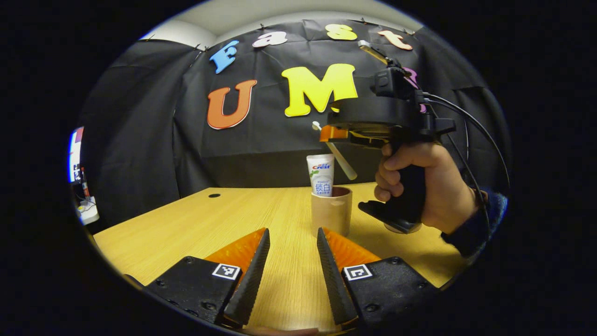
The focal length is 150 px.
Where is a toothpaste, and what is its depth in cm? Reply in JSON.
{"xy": [320, 162], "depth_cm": 22.8}
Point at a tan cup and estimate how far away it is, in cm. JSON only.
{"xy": [330, 208], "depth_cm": 22.4}
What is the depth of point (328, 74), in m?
0.49
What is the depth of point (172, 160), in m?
0.62
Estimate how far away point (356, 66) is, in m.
0.47
